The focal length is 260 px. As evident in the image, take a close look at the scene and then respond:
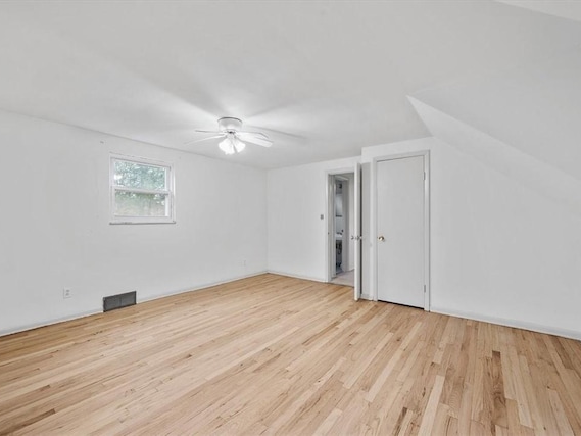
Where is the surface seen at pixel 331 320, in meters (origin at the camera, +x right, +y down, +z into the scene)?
(0.50, 1.27, 3.29)

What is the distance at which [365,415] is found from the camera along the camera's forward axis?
1.71m

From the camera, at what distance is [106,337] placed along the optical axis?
2718 millimetres

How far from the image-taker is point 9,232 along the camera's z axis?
2709 millimetres

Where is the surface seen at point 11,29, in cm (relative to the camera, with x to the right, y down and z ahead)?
(-167, -113, 148)

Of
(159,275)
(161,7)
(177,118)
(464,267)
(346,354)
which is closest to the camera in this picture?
(161,7)

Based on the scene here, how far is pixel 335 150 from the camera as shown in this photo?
174 inches

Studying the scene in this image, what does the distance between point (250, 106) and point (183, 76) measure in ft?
2.33

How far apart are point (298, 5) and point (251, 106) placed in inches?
51.2

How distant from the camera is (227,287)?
482cm

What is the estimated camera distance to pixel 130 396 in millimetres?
1819

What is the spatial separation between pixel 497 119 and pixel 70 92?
357 cm

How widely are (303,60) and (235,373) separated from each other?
2.45 m

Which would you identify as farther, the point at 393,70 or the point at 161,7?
the point at 393,70

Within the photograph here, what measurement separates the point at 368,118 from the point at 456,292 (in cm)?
250

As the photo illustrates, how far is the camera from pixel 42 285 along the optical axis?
9.56 ft

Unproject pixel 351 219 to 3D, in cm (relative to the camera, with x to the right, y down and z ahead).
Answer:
(143, 2, 627)

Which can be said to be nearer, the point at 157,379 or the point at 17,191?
the point at 157,379

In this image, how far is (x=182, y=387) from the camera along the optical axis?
6.34 ft

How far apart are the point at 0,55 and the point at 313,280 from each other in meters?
5.01

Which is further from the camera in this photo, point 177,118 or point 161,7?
point 177,118

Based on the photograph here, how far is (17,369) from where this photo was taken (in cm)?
210

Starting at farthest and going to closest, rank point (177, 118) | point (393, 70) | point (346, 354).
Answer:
point (177, 118)
point (346, 354)
point (393, 70)
